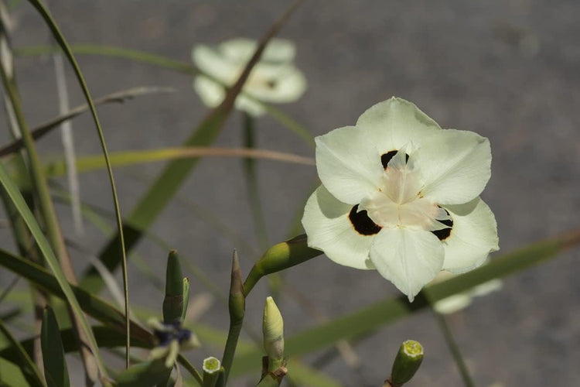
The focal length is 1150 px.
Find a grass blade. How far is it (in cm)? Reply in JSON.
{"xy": [172, 155], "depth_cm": 48.0}
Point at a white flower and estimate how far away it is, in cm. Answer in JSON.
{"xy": [401, 196], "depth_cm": 35.8}
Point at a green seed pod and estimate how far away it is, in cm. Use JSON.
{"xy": [281, 259], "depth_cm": 34.1}
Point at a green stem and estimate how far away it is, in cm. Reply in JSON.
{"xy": [254, 182], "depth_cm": 57.6}
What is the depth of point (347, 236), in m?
0.348
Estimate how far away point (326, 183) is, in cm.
34.5
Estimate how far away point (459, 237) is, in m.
0.352
